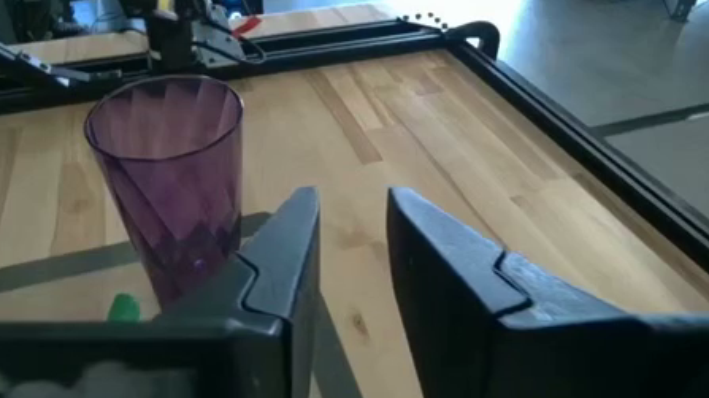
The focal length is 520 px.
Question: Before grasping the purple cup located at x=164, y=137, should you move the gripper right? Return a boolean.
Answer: False

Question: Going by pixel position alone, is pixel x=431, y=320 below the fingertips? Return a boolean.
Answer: True.

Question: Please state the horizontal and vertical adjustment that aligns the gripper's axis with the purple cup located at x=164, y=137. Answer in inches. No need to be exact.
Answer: Left: 4 in / down: 3 in.

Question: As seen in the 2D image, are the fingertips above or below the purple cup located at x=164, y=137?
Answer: Below.

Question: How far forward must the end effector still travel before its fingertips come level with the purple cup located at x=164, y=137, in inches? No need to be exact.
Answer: 9 in.

